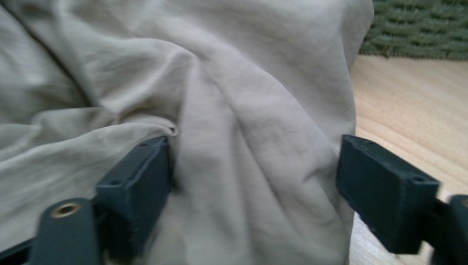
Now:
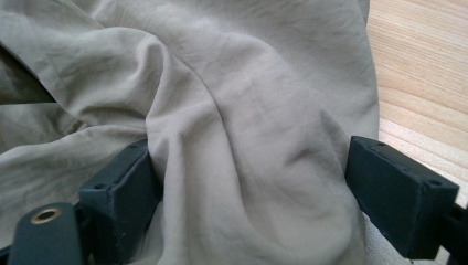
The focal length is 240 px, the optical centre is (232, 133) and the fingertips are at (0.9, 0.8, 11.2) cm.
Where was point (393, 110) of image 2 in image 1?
[367, 136]
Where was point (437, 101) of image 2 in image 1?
[400, 131]
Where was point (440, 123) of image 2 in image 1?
[402, 150]
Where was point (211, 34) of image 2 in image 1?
[234, 58]
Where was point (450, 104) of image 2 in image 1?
[409, 135]
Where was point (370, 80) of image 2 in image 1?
[351, 116]
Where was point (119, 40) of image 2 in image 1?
[155, 45]
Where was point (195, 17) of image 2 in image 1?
[221, 42]
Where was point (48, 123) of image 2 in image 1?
[82, 126]
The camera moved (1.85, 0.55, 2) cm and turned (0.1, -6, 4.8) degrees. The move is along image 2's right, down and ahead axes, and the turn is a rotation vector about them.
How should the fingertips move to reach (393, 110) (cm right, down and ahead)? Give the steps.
In image 1: (367, 136)
Lens distortion: small
Without the rotation = (367, 136) rotated by (-0.1, 6, -4.8) degrees = (402, 123)
Shift in y = 123 - 110 = 13 px
Pixels from centre = 123 - 133 = -10 px
Depth = (focal length * move down - pixels from centre * move ahead) / shift = (240 * 0.55 - (-10) * 2) / 13 = (132 - (-20)) / 13 = 152 / 13 = 11.7 cm
Right of the camera = (x - centre x) * depth / focal length = (393 - 232) * 11.7 / 240 = 7.8 cm
Down from the camera = (y - centre y) * depth / focal length = (110 - 133) * 11.7 / 240 = -1.1 cm
Offset = (right, down, depth) - fingertips = (7.8, -1.1, 11.7) - (0.9, 0.8, 11.2) = (6.9, -1.9, 0.5) cm
Between the fingers? no
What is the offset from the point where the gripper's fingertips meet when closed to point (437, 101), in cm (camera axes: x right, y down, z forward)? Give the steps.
In image 1: (400, 131)
Lens distortion: small
Without the rotation = (400, 131) rotated by (-0.1, 6, -4.8) degrees = (440, 115)
Shift in y = 115 - 101 = 14 px
Pixels from centre = 115 - 133 = -18 px
Depth = (focal length * move down - pixels from centre * move ahead) / shift = (240 * 0.55 - (-18) * 2) / 14 = (132 - (-36)) / 14 = 168 / 14 = 12.0 cm
Right of the camera = (x - centre x) * depth / focal length = (437 - 232) * 12.0 / 240 = 10.2 cm
Down from the camera = (y - centre y) * depth / focal length = (101 - 133) * 12.0 / 240 = -1.6 cm
Offset = (right, down, depth) - fingertips = (10.2, -1.6, 12.0) - (0.9, 0.8, 11.2) = (9.3, -2.4, 0.8) cm
Between the fingers? no
